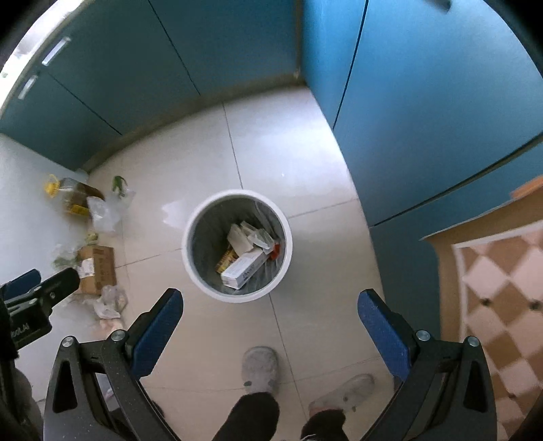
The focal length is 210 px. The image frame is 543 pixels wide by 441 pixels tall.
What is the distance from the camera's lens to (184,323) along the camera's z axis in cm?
68.3

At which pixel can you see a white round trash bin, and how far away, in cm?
[287, 233], 42.1 cm

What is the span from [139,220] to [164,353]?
0.575m

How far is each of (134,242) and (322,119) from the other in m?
0.939

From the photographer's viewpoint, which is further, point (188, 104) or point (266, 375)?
point (188, 104)

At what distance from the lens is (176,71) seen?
1.708 feet

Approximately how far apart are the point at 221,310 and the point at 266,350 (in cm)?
21.1

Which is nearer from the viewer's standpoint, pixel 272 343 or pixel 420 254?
pixel 420 254

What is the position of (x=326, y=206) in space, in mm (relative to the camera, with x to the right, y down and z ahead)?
(192, -80, 695)

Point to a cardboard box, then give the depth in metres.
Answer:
(98, 267), 0.638 metres

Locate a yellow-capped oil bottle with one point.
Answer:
(73,198)

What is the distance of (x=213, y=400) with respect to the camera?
627 millimetres

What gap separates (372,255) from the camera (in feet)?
2.150

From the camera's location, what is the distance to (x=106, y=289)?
2.117 feet

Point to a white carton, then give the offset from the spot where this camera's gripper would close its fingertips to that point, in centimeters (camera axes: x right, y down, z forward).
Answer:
[243,269], offset (-6.7, 5.8, 36.0)

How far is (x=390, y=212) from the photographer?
1.379 ft

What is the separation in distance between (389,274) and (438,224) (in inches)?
10.99

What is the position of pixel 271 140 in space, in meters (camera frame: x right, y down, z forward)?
(0.004, -0.344, 0.748)

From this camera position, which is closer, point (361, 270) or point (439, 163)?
point (439, 163)

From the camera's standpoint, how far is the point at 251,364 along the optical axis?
0.600m

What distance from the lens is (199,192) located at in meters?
0.749
